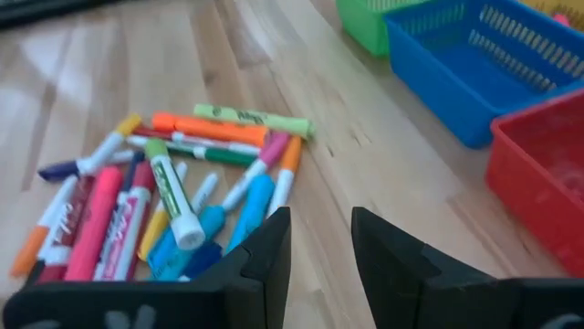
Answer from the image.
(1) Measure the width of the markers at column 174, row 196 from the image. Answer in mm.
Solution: About 16 mm.
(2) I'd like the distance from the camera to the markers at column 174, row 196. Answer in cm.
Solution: About 21.4 cm.
